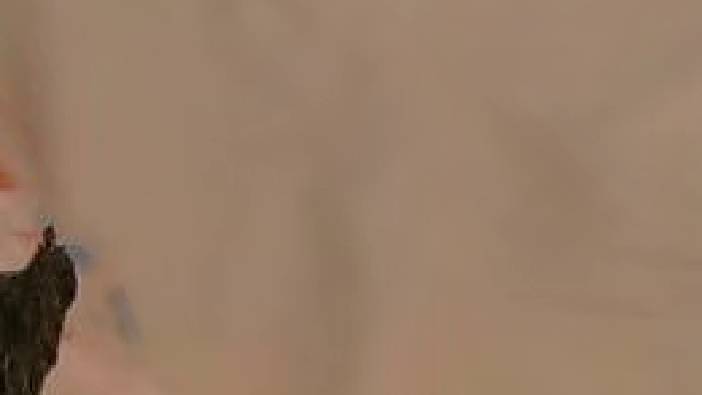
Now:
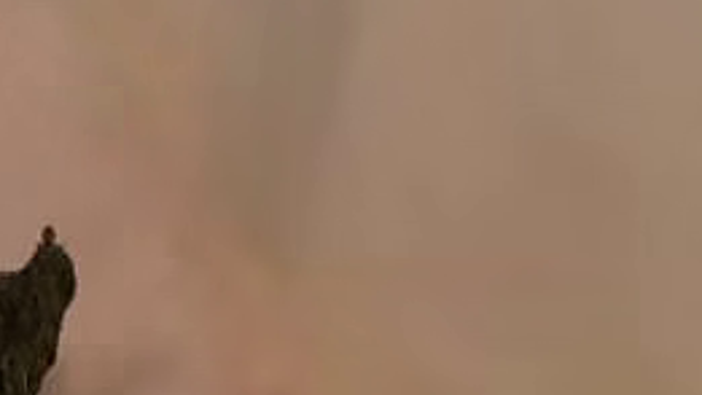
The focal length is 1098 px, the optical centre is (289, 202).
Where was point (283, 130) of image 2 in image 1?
out of view
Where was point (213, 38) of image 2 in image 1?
out of view
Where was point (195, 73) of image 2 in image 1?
out of view
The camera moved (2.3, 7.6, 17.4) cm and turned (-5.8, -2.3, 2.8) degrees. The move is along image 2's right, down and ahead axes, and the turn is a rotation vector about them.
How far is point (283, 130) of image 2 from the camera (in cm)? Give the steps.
In image 1: out of view, so can't triangulate
Depth by eye ≈ 24.3 cm
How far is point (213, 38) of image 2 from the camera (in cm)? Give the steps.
In image 1: out of view, so can't triangulate
Depth by eye ≈ 25.9 cm
